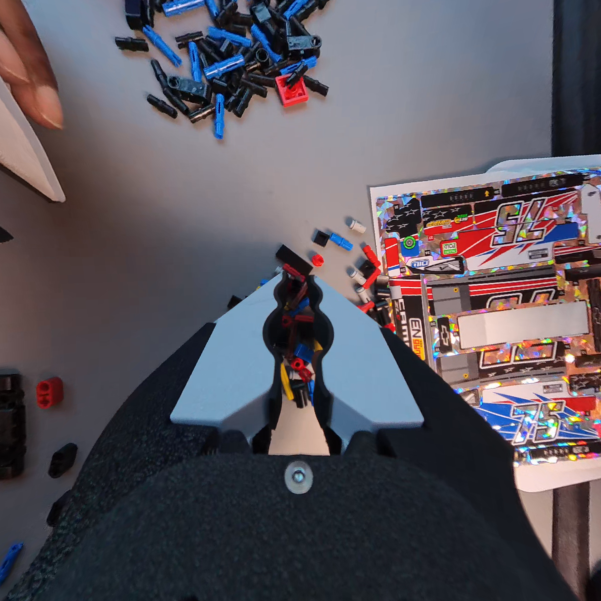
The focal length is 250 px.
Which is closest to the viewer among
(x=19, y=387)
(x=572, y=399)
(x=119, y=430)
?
(x=119, y=430)

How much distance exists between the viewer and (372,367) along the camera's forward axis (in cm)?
7.8

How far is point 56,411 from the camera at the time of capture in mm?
147

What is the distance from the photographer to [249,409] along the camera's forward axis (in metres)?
0.067

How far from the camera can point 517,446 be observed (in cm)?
17.1

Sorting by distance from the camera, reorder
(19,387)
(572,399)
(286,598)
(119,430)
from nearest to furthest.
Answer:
1. (286,598)
2. (119,430)
3. (19,387)
4. (572,399)

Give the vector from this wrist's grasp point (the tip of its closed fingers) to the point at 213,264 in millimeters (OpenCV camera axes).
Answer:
(-54, -8, 2)

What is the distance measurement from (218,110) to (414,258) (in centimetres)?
15.0

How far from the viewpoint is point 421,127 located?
0.166 m

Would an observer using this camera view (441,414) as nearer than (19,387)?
Yes

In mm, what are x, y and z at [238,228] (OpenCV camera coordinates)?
(-39, -44, 156)

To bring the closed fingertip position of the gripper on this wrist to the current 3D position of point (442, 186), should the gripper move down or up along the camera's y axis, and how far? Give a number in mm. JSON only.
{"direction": "up", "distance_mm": 60}

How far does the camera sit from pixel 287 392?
0.156 m

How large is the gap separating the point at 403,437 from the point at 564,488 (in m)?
0.229

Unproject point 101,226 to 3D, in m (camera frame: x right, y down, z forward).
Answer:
(-0.116, -0.043, 0.148)

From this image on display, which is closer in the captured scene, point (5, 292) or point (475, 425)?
point (475, 425)

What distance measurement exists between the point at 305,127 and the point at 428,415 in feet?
0.557

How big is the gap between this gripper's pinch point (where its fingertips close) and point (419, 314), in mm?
83

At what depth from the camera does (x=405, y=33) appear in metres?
0.164

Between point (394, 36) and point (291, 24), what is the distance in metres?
0.067

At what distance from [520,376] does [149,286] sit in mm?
246

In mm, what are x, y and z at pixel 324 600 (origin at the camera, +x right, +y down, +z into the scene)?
(3, 43, 36)

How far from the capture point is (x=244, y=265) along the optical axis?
157mm

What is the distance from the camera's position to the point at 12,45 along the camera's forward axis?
92 millimetres

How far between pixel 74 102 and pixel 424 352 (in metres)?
0.260

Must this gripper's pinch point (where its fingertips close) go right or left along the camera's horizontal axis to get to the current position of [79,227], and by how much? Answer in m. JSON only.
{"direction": "left", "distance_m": 0.129}

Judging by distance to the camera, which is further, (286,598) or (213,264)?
(213,264)
